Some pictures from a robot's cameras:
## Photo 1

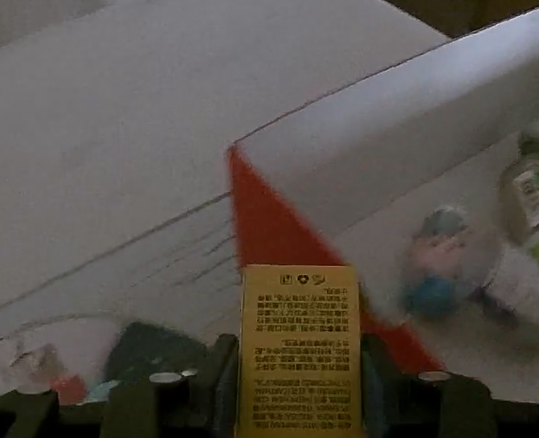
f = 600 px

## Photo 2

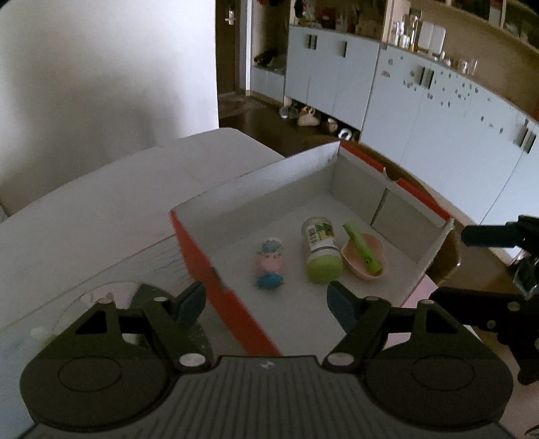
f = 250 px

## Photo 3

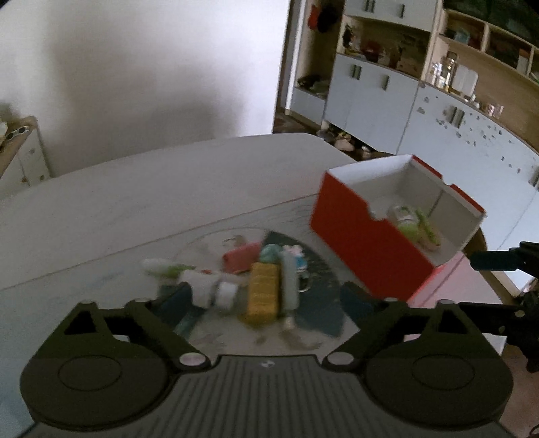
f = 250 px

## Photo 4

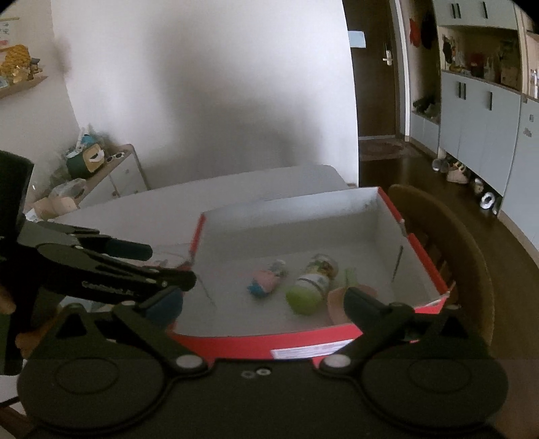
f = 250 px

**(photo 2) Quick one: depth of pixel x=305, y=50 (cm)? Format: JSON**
{"answer_cm": 179.9}

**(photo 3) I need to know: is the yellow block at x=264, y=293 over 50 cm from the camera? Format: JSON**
{"answer": false}

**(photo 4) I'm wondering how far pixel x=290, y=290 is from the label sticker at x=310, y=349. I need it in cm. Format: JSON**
{"answer_cm": 10.0}

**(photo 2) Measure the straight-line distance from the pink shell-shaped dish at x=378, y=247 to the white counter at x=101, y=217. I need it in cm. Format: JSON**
{"answer_cm": 43.6}

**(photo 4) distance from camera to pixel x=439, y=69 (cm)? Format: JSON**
{"answer_cm": 148.6}

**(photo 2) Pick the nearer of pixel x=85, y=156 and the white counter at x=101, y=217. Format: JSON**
{"answer": "white counter at x=101, y=217"}

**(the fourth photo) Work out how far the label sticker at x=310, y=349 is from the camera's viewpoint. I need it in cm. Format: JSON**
{"answer_cm": 21.0}

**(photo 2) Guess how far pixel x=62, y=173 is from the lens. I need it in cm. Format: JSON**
{"answer_cm": 81.4}

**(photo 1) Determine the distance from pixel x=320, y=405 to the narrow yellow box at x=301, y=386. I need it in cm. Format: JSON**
{"answer_cm": 0.6}

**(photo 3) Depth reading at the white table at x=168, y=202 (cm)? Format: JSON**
{"answer_cm": 40.0}

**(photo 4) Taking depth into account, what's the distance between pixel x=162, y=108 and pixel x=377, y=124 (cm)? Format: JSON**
{"answer_cm": 230.5}

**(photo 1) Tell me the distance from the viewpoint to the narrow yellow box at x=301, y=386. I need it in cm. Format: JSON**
{"answer_cm": 12.9}

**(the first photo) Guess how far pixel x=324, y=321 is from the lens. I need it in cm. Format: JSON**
{"answer_cm": 13.7}

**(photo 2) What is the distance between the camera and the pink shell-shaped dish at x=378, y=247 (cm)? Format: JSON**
{"answer_cm": 31.6}

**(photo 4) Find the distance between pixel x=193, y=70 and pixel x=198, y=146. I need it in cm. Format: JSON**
{"answer_cm": 40.8}

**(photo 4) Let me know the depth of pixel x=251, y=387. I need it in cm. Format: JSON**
{"answer_cm": 4.8}

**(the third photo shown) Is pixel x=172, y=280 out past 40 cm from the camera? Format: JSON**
{"answer": false}

